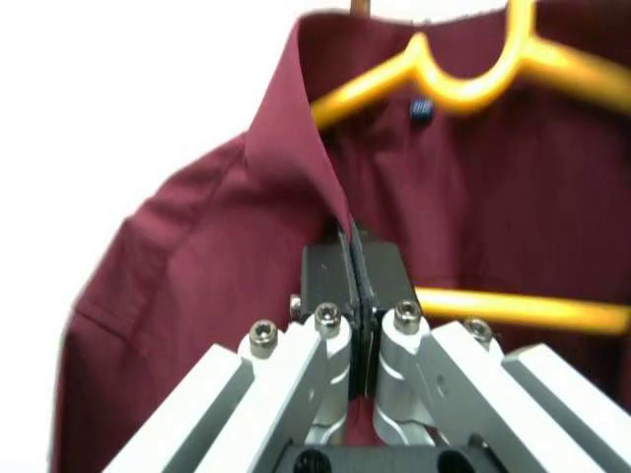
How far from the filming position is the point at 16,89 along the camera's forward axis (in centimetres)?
38.0
